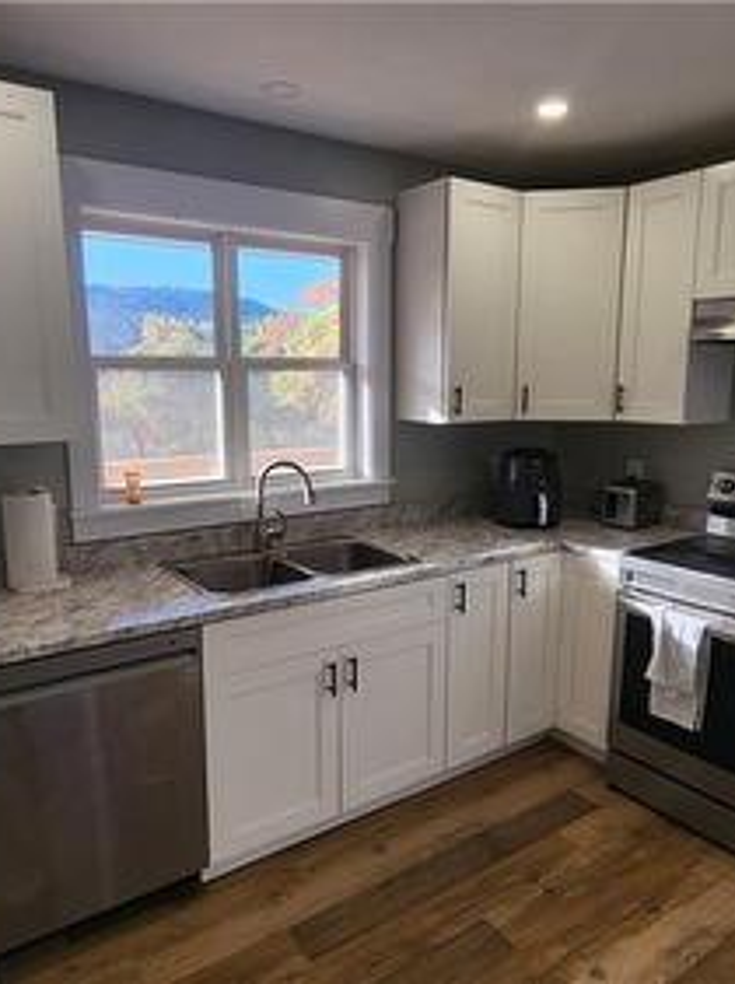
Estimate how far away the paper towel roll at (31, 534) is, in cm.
206.4
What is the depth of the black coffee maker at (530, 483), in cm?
298.2
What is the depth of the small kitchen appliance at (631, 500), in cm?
301.3
